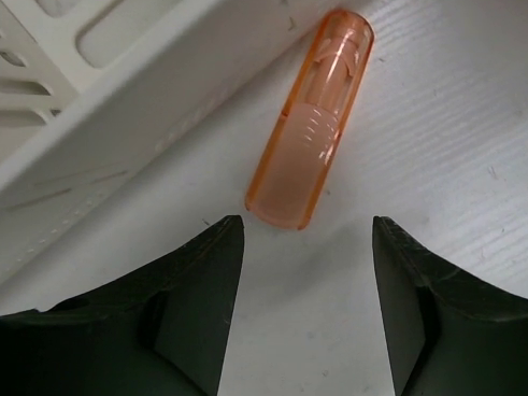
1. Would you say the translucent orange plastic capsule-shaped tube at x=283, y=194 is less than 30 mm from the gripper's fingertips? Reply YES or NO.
YES
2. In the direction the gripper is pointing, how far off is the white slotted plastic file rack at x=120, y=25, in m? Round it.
0.07
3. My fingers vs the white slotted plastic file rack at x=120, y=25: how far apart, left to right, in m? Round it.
left by 0.07
